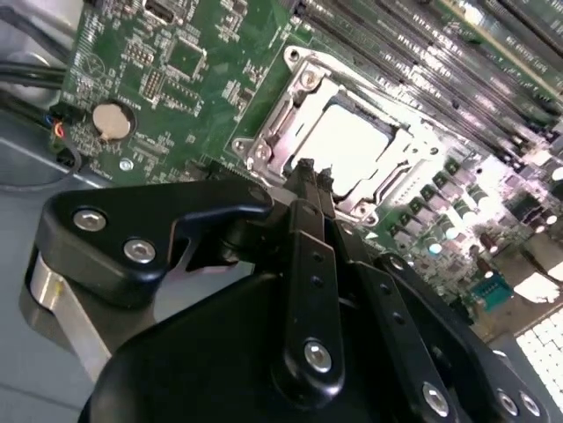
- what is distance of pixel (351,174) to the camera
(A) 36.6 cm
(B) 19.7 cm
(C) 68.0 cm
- B
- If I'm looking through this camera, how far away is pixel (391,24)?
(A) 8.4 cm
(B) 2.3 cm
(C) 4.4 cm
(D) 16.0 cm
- D
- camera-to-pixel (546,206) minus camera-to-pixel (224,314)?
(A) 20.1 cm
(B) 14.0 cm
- B
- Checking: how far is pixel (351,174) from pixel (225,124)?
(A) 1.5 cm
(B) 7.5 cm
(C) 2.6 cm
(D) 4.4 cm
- B
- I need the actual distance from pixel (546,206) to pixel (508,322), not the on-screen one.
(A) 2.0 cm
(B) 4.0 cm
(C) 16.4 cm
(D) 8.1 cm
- D
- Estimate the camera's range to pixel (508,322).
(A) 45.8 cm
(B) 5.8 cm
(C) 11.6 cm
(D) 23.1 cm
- D
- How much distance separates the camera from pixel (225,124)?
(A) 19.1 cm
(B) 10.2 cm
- A
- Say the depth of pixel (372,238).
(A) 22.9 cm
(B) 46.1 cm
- A
